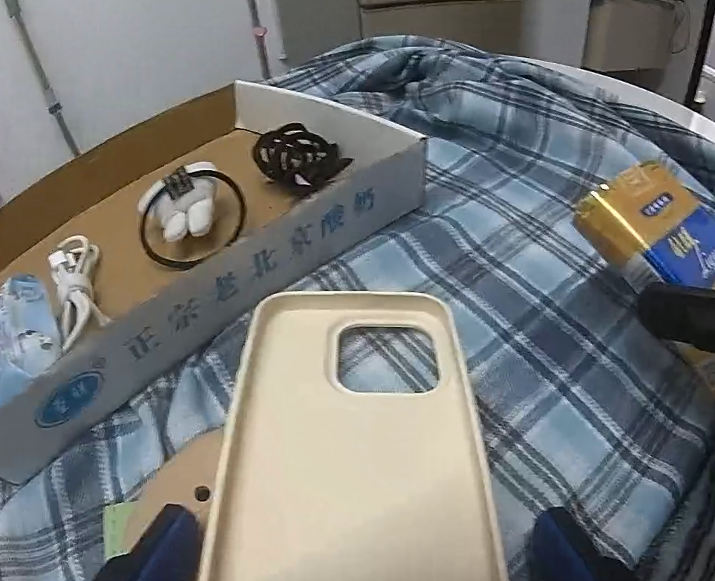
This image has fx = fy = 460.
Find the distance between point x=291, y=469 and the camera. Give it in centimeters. 12 cm
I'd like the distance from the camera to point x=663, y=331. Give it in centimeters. 12 cm
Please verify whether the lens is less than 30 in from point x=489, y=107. Yep
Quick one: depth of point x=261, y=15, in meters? 1.21 m
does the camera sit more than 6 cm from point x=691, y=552 Yep
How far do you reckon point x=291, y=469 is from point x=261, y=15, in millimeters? 1458 mm
